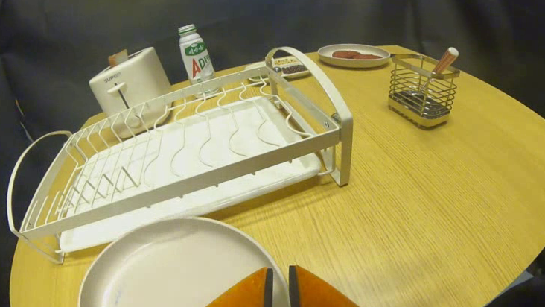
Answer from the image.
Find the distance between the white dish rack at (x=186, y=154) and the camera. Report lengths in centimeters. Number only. 33.7
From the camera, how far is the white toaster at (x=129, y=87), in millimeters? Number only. 369
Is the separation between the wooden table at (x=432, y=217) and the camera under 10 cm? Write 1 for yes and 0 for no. 0
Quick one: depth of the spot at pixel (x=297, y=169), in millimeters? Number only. 278
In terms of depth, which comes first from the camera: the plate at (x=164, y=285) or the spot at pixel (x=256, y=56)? plate at (x=164, y=285)
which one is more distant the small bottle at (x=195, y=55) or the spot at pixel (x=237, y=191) small bottle at (x=195, y=55)
